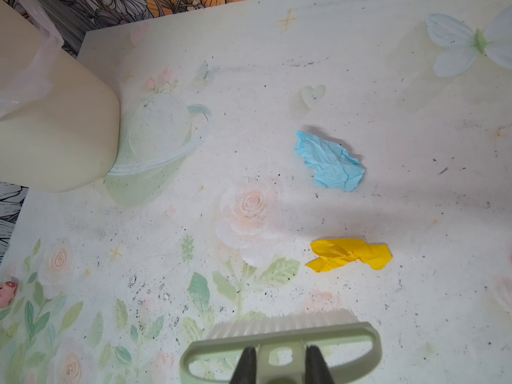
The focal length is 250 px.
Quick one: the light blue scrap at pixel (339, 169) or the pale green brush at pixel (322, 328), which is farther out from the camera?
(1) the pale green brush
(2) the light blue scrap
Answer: (2)
